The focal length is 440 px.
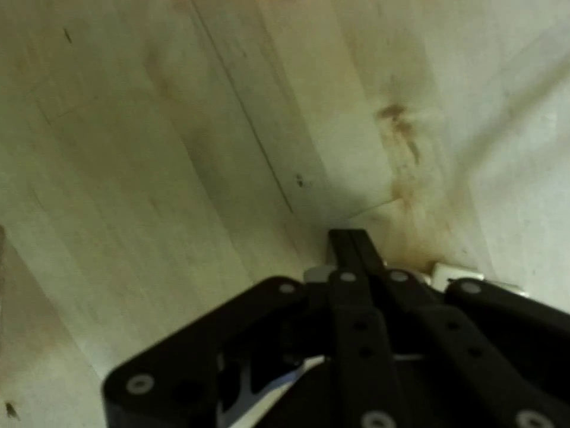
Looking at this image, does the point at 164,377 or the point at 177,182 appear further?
the point at 177,182

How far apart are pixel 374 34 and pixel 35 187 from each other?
147 mm

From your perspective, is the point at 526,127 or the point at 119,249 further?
the point at 119,249

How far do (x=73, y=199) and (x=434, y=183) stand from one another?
0.477ft

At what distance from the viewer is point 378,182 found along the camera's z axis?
168mm

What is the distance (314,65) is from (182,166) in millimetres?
63

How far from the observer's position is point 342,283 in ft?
0.409

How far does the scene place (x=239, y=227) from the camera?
0.585 feet

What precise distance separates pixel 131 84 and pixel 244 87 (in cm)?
4.3

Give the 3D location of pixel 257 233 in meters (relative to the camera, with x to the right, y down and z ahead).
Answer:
(-0.011, 0.008, 0.179)

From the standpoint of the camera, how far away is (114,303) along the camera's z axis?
7.69 inches

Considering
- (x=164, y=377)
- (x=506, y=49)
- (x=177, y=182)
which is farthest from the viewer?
(x=177, y=182)

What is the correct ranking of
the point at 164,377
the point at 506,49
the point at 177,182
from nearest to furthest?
the point at 164,377 < the point at 506,49 < the point at 177,182

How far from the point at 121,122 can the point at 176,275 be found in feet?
0.223

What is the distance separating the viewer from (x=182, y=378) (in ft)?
0.284

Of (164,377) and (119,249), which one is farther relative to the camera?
(119,249)

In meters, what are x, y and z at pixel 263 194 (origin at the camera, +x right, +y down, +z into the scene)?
(-0.009, -0.008, 0.173)

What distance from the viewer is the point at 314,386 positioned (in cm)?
8.7

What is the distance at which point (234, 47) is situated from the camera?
0.509ft

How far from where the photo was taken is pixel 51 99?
0.544 ft

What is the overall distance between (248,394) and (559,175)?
13.4 centimetres

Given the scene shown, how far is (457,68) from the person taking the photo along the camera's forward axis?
15.2cm

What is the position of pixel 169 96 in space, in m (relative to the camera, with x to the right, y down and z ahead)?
(-0.043, -0.044, 0.162)
